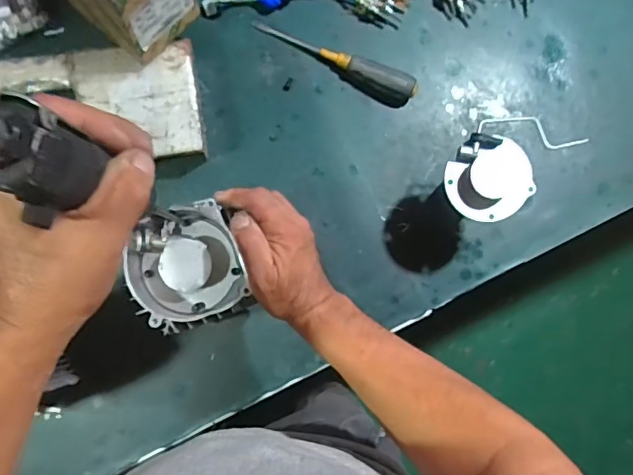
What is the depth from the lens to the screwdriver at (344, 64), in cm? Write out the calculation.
Edge pixels: (256, 21), (410, 99)
Real size parallel to the image plane ≈ 22.6 cm
Size in pixels = √((410 - 256)² + (99 - 21)²) = 173 px
Focal length ≈ 510 px
Distance from the camera = focal length × real size / size in pixels = 510 × 22.6 / 173 = 66.6 cm
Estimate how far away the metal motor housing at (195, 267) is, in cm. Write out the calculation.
Edge pixels: (158, 208), (194, 326)
Real size parallel to the image plane ≈ 12.2 cm
Size in pixels = √((194 - 158)² + (326 - 208)²) = 123 px
Distance from the camera = focal length × real size / size in pixels = 510 × 12.2 / 123 = 50.6 cm
